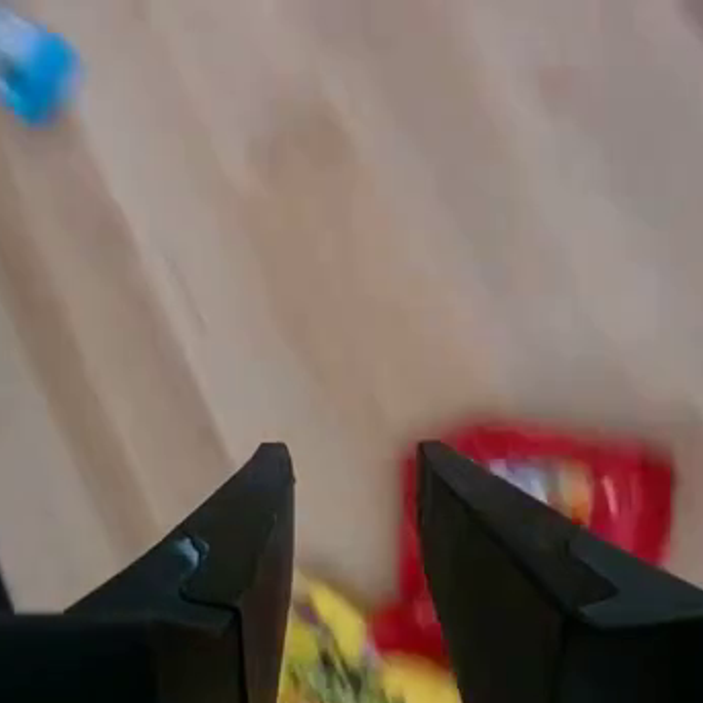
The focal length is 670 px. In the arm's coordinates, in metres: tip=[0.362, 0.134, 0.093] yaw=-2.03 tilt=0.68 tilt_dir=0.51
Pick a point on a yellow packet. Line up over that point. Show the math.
Yellow packet: at (341, 677)
Where the gripper would land: (520, 434)
Error right in the image: about -0.051 m
Error up in the image: about -0.075 m
Image right, in the arm's axes = (cos(yaw), sin(yaw)) = (cos(-2.03), sin(-2.03)) = (-0.443, -0.896)
Image up, in the arm's axes = (-sin(yaw), cos(yaw)) = (0.896, -0.443)
Move = error right * image right + error up * image up = -0.051 * (-0.443, -0.896) + (-0.075) * (0.896, -0.443) = (-0.045, 0.079) m
New position = tip + move = (0.362, 0.134) + (-0.045, 0.079) = (0.317, 0.213) m
Distance to move = sqrt((-0.045)^2 + 0.079^2) = 0.091 m
Lined up before moving (within 0.02 m)? 0.091 >= 0.02, so no
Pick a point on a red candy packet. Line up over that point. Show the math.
Red candy packet: at (579, 492)
Where the gripper would land: (520, 434)
Error right in the image: about 0.015 m
Error up in the image: about -0.014 m
Image right, in the arm's axes = (cos(yaw), sin(yaw)) = (cos(-2.03), sin(-2.03)) = (-0.443, -0.896)
Image up, in the arm's axes = (-sin(yaw), cos(yaw)) = (0.896, -0.443)
Move = error right * image right + error up * image up = 0.015 * (-0.443, -0.896) + (-0.014) * (0.896, -0.443) = (-0.019, -0.007) m
New position = tip + move = (0.362, 0.134) + (-0.019, -0.007) = (0.343, 0.127) m
Distance to move = sqrt((-0.019)^2 + (-0.007)^2) = 0.02025 m
Lined up before moving (within 0.02 m)? 0.02025 >= 0.02, so no
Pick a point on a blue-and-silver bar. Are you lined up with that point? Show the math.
Blue-and-silver bar: at (5, 50)
Where the gripper would land: (520, 434)
Error right in the image: about -0.193 m
Error up in the image: about 0.144 m
Image right, in the arm's axes = (cos(yaw), sin(yaw)) = (cos(-2.03), sin(-2.03)) = (-0.443, -0.896)
Image up, in the arm's axes = (-sin(yaw), cos(yaw)) = (0.896, -0.443)
Move = error right * image right + error up * image up = -0.193 * (-0.443, -0.896) + 0.144 * (0.896, -0.443) = (0.215, 0.109) m
New position = tip + move = (0.362, 0.134) + (0.215, 0.109) = (0.577, 0.243) m
Distance to move = sqrt(0.215^2 + 0.109^2) = 0.241 m
Lined up (within 0.02 m)? 0.241 >= 0.02, so no
